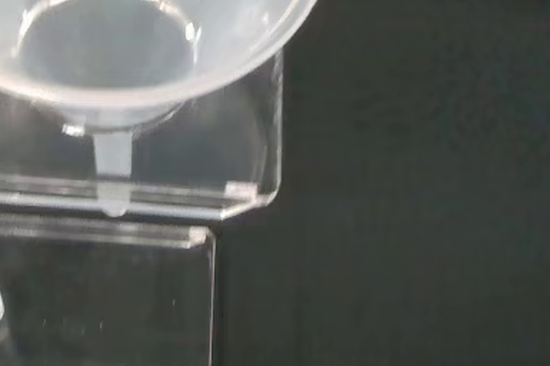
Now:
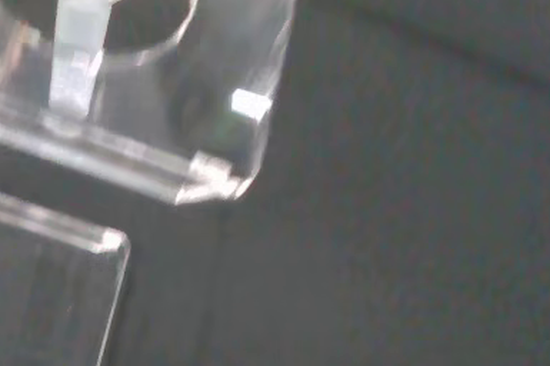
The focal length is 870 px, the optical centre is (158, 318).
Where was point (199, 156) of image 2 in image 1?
[229, 185]
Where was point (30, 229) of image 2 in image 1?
[124, 242]
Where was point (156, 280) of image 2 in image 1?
[245, 256]
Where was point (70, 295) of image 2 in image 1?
[172, 288]
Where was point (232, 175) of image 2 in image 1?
[259, 192]
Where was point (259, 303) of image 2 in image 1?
[344, 253]
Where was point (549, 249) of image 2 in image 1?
out of view
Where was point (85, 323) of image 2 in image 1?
[190, 310]
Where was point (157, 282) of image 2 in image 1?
[247, 257]
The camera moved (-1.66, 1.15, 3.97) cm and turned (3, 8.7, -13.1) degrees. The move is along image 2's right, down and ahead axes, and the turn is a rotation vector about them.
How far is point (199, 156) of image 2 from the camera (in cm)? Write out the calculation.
In image 1: (229, 185)
Lens distortion: small
With the camera's turn undone = (229, 185) rotated by (-3, -8.7, 13.1) degrees = (121, 236)
Parallax in y = 236 − 156 = 80 px
Pixels from centre = 236 − 318 = -82 px
Depth = (focal length × move down − pixels from centre × move ahead) ÷ parallax = (870 × 1.15 − (-82) × 3.97) ÷ 80 = (1000.5 − (-325.54)) ÷ 80 = 1326.04 ÷ 80 = 16.6 cm
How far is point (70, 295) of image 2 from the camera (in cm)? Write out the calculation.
In image 1: (172, 288)
Lens distortion: small
With the camera's turn undone = (172, 288) rotated by (-3, -8.7, 13.1) degrees = (42, 322)
Parallax in x = 42 − 70 = -28 px
Pixels from centre = 42 − 158 = -116 px
Depth = (focal length × move right − pixels from centre × move ahead) ÷ parallax = (870 × (-1.66) − (-116) × 3.97) ÷ (-28) = (-1444.2 − (-460.52)) ÷ (-28) = -983.68 ÷ (-28) = 35.1 cm
